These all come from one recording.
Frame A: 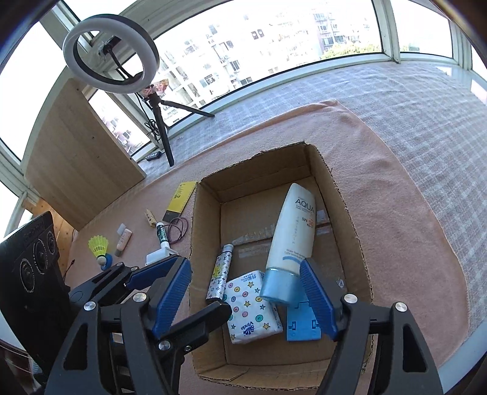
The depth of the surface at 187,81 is 0.450 m.
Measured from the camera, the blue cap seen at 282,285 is 0.165 m away.
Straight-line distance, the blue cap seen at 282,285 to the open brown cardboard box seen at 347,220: 0.087 m.
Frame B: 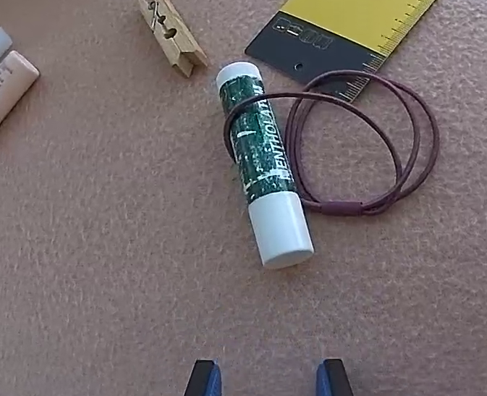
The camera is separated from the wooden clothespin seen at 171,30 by 0.172 m.
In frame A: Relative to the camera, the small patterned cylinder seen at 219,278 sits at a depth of 0.209 m.
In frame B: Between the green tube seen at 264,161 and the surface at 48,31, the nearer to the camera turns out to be the green tube seen at 264,161.
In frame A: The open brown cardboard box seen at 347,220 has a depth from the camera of 0.158 m.
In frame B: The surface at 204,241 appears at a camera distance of 0.148 m.
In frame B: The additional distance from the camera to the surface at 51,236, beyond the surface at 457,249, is 0.049 m.
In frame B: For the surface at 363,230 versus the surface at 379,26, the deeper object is the surface at 379,26.
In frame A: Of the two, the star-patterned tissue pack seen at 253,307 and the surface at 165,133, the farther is the surface at 165,133.
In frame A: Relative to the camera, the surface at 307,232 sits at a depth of 0.197 m.
